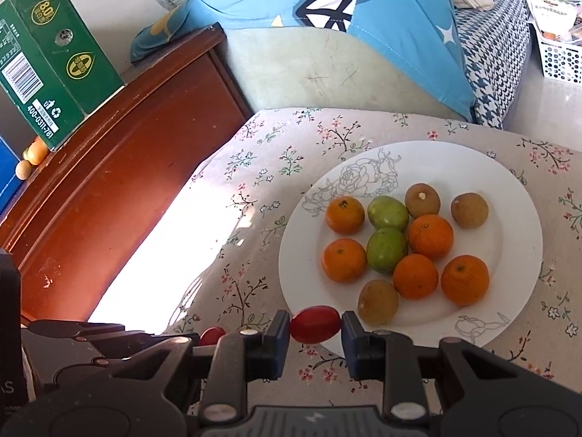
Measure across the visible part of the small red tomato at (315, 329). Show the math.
Actual size ≈ 1.7 cm
Endpoints: (315, 306), (315, 344)
Size in pixels = 344 − 306 = 38 px
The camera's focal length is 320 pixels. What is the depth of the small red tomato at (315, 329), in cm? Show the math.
Distance = focal length × actual size ÷ size in pixels = 320 × 1.7 ÷ 38 = 14.3 cm
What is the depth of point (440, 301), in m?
0.20
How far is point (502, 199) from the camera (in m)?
0.22
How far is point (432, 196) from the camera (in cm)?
22.3
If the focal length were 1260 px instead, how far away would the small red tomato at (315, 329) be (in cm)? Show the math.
Distance = focal length × actual size ÷ size in pixels = 1260 × 1.7 ÷ 38 = 56.4 cm
